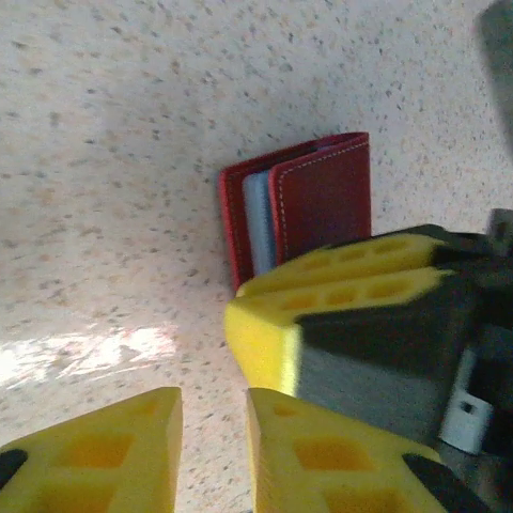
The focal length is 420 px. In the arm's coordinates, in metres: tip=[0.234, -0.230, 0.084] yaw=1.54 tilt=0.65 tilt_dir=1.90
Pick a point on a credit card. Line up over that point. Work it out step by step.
Credit card: at (258, 222)
Going straight down, the gripper lands at: (98, 308)
Error right in the image: about 0.062 m
Error up in the image: about 0.028 m
Image right, in the arm's axes = (cos(yaw), sin(yaw)) = (cos(1.54), sin(1.54)) = (0.031, 1.000)
Image up, in the arm's axes = (-sin(yaw), cos(yaw)) = (-1.000, 0.031)
Move = error right * image right + error up * image up = 0.062 * (0.031, 1.000) + 0.028 * (-1.000, 0.031) = (-0.026, 0.063) m
New position = tip + move = (0.234, -0.230) + (-0.026, 0.063) = (0.208, -0.167) m
Distance to move = sqrt((-0.026)^2 + 0.063^2) = 0.068 m
Lined up to begin with (within 0.02 m)? 0.068 >= 0.02, so no
